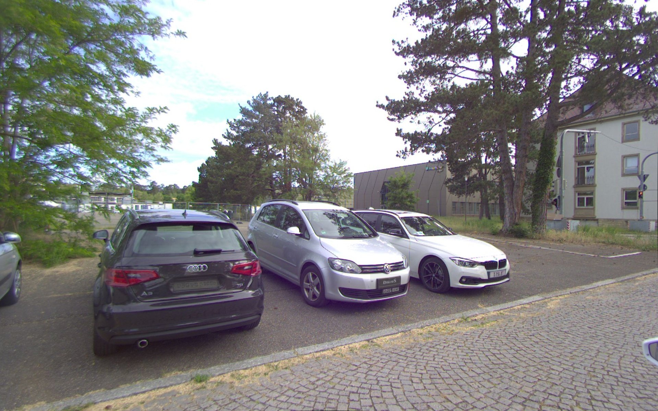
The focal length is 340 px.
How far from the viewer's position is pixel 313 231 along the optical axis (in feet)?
17.6

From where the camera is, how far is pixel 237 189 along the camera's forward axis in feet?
146

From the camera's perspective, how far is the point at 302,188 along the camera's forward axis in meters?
44.0

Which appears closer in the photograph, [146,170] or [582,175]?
[146,170]

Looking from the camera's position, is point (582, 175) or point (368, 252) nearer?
point (368, 252)

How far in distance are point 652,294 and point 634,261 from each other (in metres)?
5.21

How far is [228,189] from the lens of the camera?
4652 centimetres

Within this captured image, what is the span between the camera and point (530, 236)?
1638 cm

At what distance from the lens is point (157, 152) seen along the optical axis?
14502 millimetres

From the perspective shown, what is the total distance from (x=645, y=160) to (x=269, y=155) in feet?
142

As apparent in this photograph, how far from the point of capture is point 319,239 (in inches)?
209

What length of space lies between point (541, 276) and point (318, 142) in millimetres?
37105

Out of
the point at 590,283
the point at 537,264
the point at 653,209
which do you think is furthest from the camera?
the point at 653,209

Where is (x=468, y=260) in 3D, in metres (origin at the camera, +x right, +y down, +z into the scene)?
(2.50, 0.91, 6.12)

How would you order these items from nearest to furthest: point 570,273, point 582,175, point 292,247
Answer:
point 292,247 < point 570,273 < point 582,175

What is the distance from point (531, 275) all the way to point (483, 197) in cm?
4335

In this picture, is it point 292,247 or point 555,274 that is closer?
point 292,247

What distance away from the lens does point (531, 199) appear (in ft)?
61.5

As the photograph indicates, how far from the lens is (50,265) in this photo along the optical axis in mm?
6904

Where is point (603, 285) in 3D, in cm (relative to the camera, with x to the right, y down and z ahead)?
(582, 160, 723)

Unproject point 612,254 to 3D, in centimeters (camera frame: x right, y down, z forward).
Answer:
(959, 152, 1154)

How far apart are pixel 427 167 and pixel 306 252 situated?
58478mm

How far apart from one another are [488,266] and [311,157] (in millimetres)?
41018
